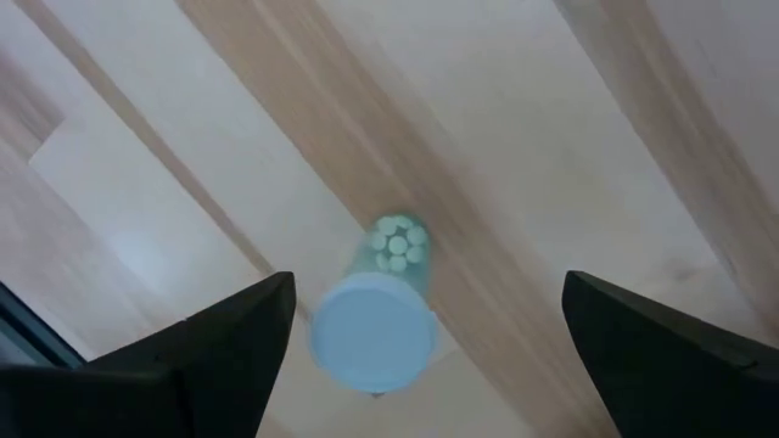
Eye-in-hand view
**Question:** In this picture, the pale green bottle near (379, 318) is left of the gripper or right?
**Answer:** The pale green bottle near (379, 318)? left.

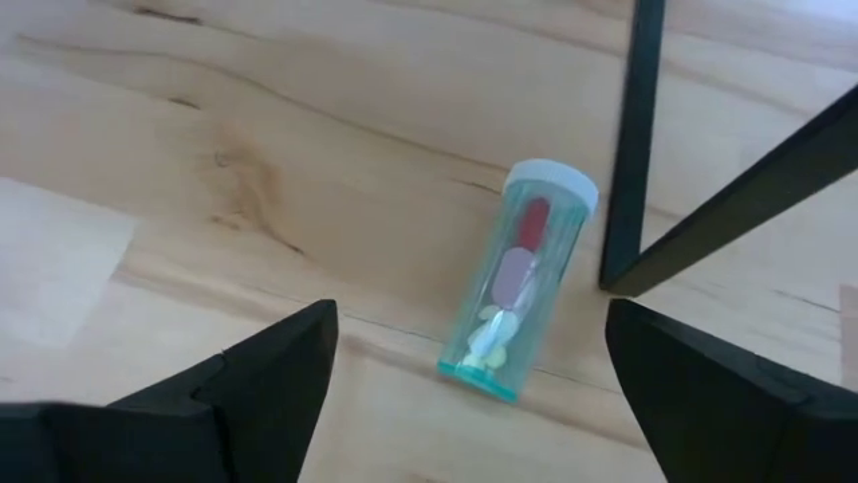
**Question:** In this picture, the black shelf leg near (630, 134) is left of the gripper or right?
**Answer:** The black shelf leg near (630, 134)? right.

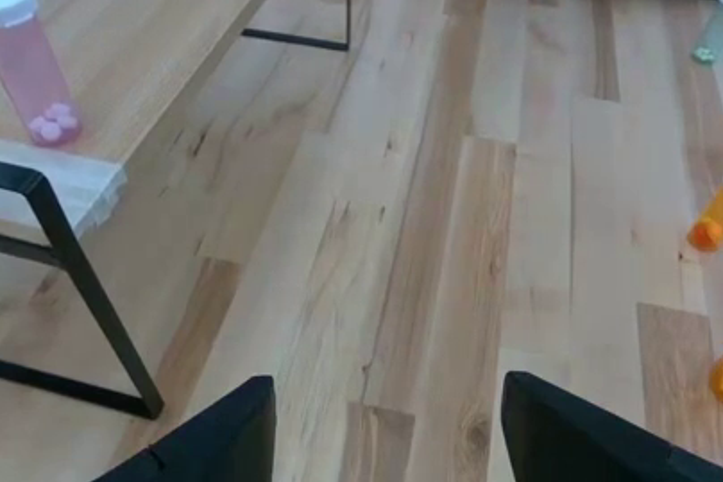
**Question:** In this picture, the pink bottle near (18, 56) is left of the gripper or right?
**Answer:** The pink bottle near (18, 56)? left.

